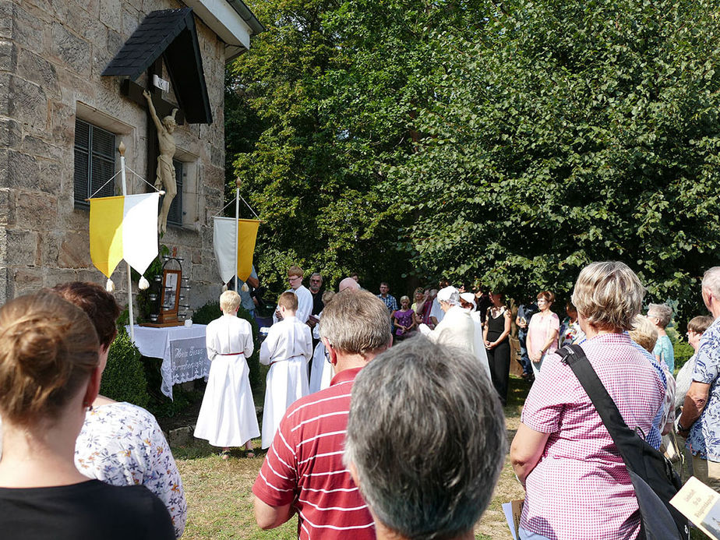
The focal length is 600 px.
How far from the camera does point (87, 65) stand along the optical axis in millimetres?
7047

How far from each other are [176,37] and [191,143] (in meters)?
1.79

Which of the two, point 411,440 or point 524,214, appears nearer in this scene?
point 411,440

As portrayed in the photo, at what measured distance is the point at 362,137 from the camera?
18.1 meters

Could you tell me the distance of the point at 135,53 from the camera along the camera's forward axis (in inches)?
303

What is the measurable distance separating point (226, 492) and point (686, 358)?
55.5ft

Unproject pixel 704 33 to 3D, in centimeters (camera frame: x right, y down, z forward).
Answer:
(426, -292, 738)

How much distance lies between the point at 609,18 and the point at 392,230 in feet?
36.2

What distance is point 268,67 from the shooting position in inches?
746

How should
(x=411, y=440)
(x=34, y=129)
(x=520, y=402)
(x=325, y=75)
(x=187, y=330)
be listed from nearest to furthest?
(x=411, y=440), (x=34, y=129), (x=187, y=330), (x=520, y=402), (x=325, y=75)

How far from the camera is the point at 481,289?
30.6 ft

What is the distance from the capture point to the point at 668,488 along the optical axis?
220 cm

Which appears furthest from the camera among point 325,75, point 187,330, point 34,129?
point 325,75

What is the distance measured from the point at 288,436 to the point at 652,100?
7385 millimetres

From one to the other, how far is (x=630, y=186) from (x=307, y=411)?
713 centimetres

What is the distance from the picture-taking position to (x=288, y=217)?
17953mm

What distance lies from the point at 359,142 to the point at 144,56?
1038 cm

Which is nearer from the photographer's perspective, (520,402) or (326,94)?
(520,402)

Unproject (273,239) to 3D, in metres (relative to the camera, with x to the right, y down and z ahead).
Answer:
(-2.69, -0.95, 18.62)

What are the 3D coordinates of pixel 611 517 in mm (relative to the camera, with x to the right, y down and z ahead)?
(947, 934, 2248)

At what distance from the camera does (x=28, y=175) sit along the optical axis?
19.8 feet

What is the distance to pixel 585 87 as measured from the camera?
7805 mm

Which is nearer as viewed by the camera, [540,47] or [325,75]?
[540,47]
